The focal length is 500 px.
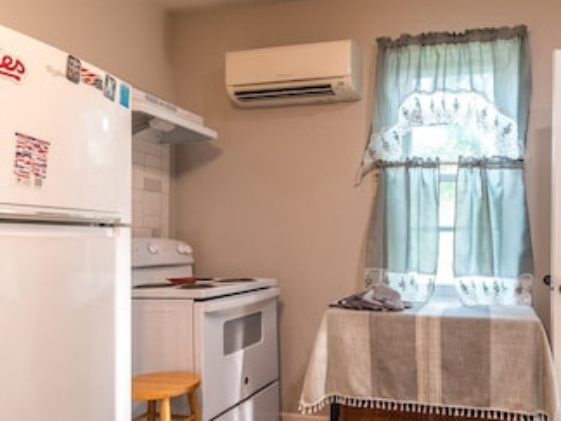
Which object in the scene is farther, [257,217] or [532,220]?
[257,217]

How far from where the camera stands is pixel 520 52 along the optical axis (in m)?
2.53

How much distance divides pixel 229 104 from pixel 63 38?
953mm

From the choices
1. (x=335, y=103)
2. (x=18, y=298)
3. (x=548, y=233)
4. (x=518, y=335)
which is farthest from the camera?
(x=335, y=103)

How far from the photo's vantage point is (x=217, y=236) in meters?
3.32

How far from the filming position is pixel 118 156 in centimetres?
187

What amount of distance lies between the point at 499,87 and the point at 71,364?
7.56 ft

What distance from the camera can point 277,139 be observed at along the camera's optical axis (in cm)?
317

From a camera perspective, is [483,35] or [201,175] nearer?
[483,35]

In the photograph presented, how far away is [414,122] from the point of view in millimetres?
2751

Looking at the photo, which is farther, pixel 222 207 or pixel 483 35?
pixel 222 207

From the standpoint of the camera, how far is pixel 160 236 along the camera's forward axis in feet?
10.8

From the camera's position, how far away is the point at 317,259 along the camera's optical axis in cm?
303

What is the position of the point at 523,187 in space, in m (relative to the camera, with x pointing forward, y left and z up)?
(2.48, -1.30, 0.12)

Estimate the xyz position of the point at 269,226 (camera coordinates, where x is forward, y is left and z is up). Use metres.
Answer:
(3.17, 0.05, -0.10)

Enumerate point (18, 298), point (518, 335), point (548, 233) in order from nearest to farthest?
point (18, 298), point (518, 335), point (548, 233)

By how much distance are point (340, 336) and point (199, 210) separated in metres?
1.43

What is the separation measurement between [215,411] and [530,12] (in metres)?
2.60

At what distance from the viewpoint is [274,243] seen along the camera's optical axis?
3.15 m

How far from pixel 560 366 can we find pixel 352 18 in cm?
222

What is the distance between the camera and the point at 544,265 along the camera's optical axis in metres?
2.46

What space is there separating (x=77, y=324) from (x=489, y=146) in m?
2.08

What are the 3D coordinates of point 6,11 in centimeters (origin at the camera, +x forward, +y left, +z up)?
(245, 112, 84)
